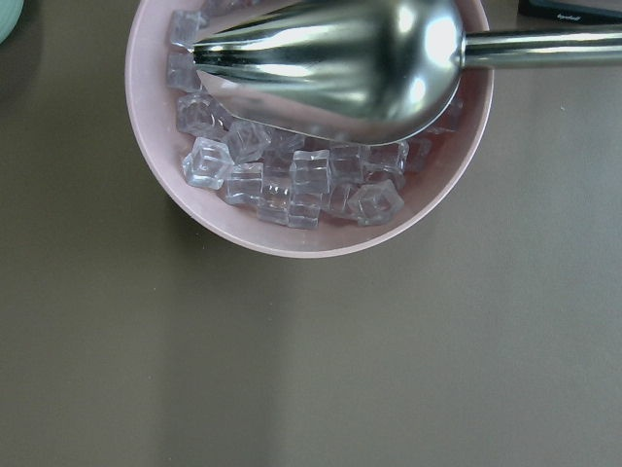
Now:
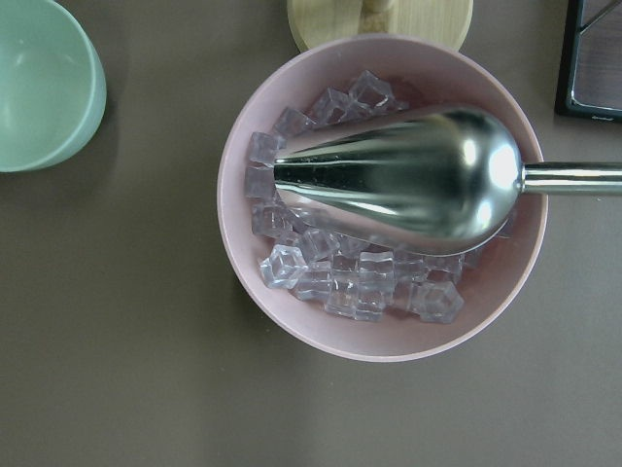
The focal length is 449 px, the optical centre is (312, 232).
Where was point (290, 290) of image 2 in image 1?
[216, 191]
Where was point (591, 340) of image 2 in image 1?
[547, 258]
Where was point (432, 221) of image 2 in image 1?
[364, 101]
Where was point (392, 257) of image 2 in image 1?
[328, 155]
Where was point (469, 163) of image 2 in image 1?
[403, 32]
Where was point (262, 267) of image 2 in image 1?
[185, 165]
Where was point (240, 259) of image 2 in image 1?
[155, 149]
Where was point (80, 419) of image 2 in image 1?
[6, 341]
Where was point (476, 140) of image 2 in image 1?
[413, 6]
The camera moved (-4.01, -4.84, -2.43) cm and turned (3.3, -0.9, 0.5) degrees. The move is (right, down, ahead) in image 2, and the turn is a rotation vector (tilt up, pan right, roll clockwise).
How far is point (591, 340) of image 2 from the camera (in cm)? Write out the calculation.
In image 1: (547, 258)
Lens distortion: small
Without the rotation = (547, 258) rotated by (-3.3, 0.9, -0.5) degrees = (558, 282)
Disparity in y = 282 - 340 = -58 px
Pixels from centre = 282 - 232 = 50 px
Depth = (focal length * move down - pixels from centre * move ahead) / disparity = (449 * (-4.84) - 50 * (-2.43)) / (-58) = (-2173.16 - (-121.5)) / (-58) = -2051.66 / (-58) = 35.4 cm
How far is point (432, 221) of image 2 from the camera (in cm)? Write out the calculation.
In image 1: (364, 101)
Lens distortion: small
Without the rotation = (364, 101) rotated by (-3.3, 0.9, -0.5) degrees = (369, 128)
Disparity in y = 128 - 221 = -93 px
Pixels from centre = 128 - 232 = -104 px
Depth = (focal length * move down - pixels from centre * move ahead) / disparity = (449 * (-4.84) - (-104) * (-2.43)) / (-93) = (-2173.16 - 252.72) / (-93) = -2425.88 / (-93) = 26.1 cm
